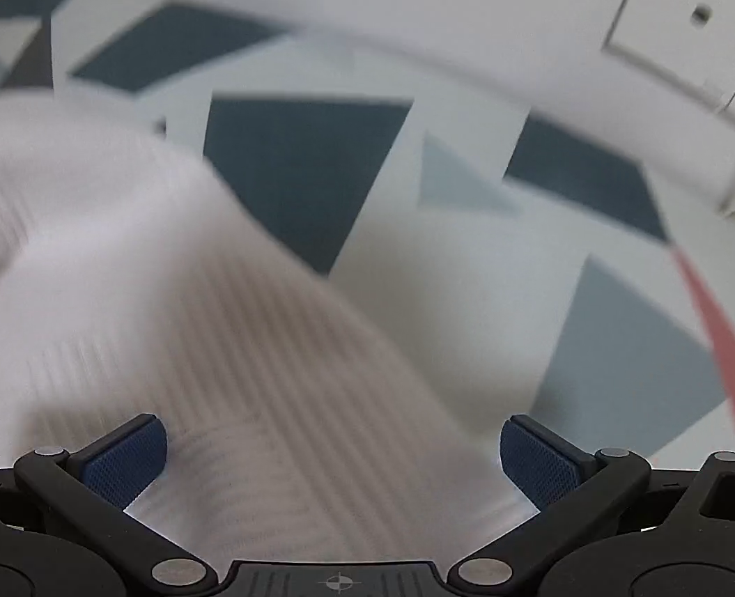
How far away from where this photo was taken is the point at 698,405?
21.3 centimetres

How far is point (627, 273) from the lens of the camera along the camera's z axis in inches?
9.75

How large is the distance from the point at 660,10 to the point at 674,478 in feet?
0.887

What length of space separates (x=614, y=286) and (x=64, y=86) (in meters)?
0.330

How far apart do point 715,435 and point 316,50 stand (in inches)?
12.49

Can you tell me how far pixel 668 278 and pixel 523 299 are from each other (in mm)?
100

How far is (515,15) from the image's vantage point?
0.887ft

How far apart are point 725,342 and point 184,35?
379 mm

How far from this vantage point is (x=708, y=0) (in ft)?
0.690

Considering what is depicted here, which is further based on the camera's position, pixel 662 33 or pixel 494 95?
pixel 494 95

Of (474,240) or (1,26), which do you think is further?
(1,26)

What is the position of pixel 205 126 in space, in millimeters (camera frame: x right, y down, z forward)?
(-84, -90, 253)

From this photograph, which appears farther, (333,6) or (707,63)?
(333,6)

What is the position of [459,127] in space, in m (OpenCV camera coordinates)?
(0.053, -0.097, 0.284)

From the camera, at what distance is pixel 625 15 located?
0.242 meters

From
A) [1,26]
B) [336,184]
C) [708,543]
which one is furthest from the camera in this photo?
[1,26]

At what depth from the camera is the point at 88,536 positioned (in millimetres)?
60

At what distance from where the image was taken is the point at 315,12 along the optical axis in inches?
12.29

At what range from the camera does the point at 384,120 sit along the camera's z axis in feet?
0.909

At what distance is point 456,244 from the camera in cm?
23.7

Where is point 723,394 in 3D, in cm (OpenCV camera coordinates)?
(18.3, 4.9, 21.9)

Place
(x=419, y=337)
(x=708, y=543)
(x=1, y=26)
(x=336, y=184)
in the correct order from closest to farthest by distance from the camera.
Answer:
(x=708, y=543) < (x=419, y=337) < (x=336, y=184) < (x=1, y=26)

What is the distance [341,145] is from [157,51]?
14.5 cm
